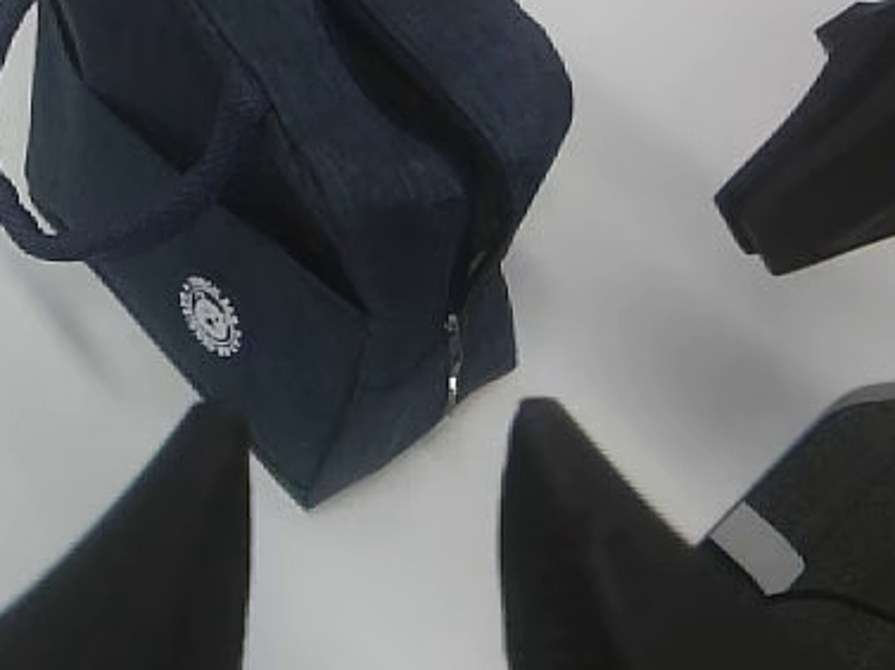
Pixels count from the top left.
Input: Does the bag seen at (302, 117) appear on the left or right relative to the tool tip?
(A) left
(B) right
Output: A
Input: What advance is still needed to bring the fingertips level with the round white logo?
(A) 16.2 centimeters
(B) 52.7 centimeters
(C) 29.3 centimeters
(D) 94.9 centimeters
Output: C
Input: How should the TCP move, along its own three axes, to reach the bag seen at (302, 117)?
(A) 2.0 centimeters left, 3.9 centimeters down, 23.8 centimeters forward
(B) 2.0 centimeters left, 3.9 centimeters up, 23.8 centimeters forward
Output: A
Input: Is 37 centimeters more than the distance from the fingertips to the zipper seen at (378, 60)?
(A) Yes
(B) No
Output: A
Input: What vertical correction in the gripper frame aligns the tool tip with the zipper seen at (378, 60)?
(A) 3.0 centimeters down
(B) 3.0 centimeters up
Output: A
